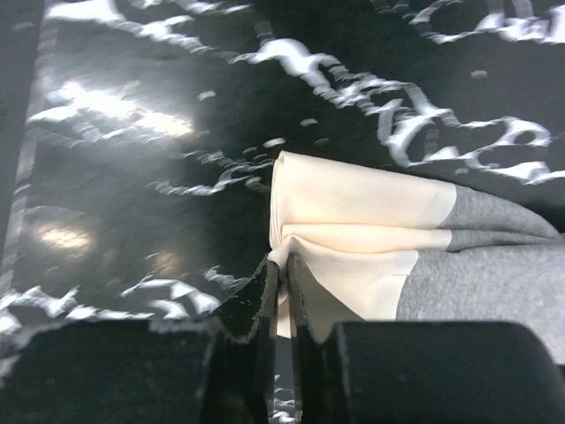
Camera distance of the pale cream hem at column 353, row 208?
Roughly 14.4cm.
Which is closer to where the photo was taken from, the surface at column 97, row 185 or the surface at column 446, row 291?
The surface at column 97, row 185, I think.
Find the distance between the surface at column 213, row 67 and the camera.
Depth: 12.0cm.
Which one is closer up, the surface at column 404, row 393 or the surface at column 214, row 245?
Pretty sure it's the surface at column 404, row 393.
How far is the surface at column 307, row 180 from where the picture was taken?
Maybe 13.6cm.
Estimate the distance from the camera to the surface at column 26, row 260.
13.5cm from the camera.
What's the length of the vector from the pale cream hem at column 353, row 208 to the surface at column 213, row 67?
Straight line: 7.6cm.
